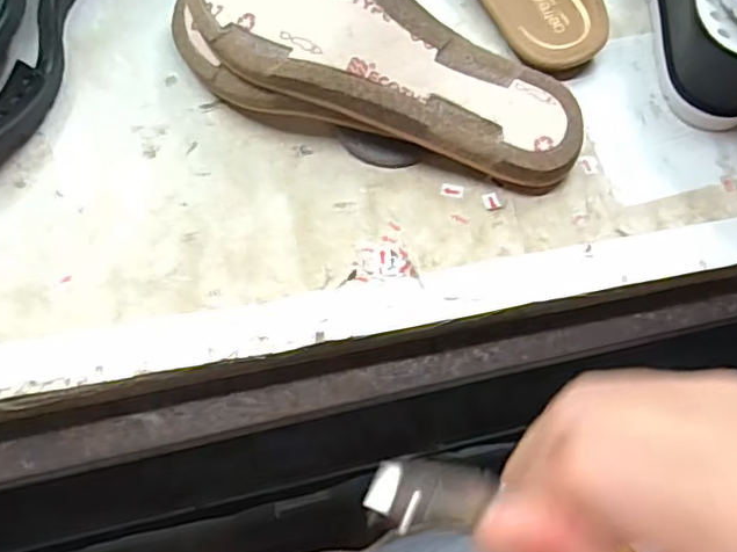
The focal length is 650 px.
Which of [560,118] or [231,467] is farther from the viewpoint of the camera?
[231,467]

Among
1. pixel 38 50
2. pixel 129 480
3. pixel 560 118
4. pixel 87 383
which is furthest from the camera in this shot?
pixel 129 480

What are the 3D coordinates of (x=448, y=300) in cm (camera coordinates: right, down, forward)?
(3.8, 1.1, 30.6)

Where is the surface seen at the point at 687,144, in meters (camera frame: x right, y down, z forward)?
(0.176, -0.073, 0.343)

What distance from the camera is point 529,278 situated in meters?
0.309

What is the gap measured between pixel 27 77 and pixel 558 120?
0.274m

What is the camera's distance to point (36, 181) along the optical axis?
1.066 ft

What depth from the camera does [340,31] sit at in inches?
11.72

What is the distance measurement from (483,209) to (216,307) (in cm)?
13.6

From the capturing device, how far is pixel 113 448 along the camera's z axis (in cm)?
30.5

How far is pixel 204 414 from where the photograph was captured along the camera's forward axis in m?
0.316

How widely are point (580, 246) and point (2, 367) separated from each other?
262 millimetres

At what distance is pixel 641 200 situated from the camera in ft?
1.072

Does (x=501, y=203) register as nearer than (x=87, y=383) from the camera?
No

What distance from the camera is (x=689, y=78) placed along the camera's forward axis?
32.9cm

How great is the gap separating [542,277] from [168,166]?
19.4 cm

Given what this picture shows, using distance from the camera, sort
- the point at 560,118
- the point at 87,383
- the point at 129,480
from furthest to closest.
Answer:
1. the point at 129,480
2. the point at 560,118
3. the point at 87,383

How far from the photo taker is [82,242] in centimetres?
30.9

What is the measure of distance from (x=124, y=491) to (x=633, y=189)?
1.276 ft

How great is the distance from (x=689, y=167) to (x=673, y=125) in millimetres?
28

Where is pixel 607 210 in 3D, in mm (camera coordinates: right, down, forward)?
(123, -34, 325)

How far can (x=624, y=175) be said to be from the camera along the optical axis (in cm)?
33.3

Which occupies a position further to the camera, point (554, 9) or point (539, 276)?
point (554, 9)
